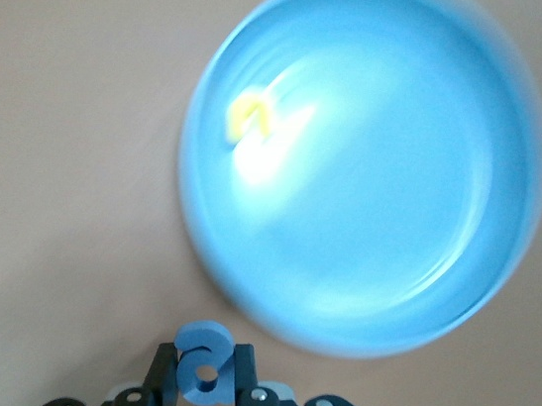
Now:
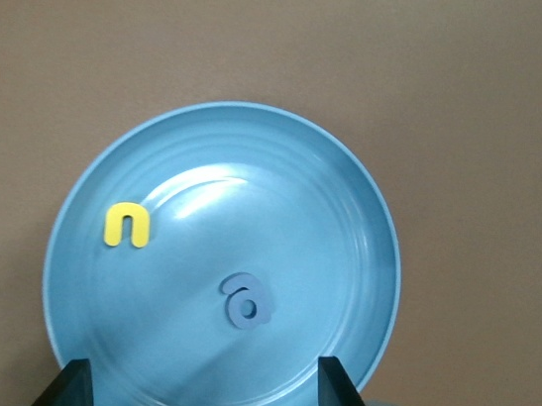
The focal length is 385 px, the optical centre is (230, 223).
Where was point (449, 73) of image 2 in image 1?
out of view
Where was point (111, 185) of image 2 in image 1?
[230, 81]
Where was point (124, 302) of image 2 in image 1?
[251, 204]
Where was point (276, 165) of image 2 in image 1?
[386, 52]
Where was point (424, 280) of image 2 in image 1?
out of view
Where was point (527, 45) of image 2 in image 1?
out of view
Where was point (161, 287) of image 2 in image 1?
[285, 186]
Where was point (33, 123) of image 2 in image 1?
[142, 31]
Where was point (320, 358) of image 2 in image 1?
on the gripper
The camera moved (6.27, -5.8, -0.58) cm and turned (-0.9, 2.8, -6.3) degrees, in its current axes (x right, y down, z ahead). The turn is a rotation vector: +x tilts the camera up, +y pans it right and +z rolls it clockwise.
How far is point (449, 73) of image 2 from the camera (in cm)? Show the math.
In image 1: out of view, so can't triangulate
Estimated depth ≈ 25.8 cm
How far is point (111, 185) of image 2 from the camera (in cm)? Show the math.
In image 1: (230, 81)
Lens distortion: small
With the camera's turn undone = (230, 81) rotated by (0.9, -2.8, 6.3) degrees = (227, 74)
Shift in x = 227 - 111 = 116 px
Pixels from centre = 227 - 230 = -3 px
Depth = (focal length * move right - pixels from centre * move ahead) / shift = (385 * 6.27 - (-3) * (-0.58)) / 116 = (2413.95 - 1.74) / 116 = 2412.21 / 116 = 20.8 cm
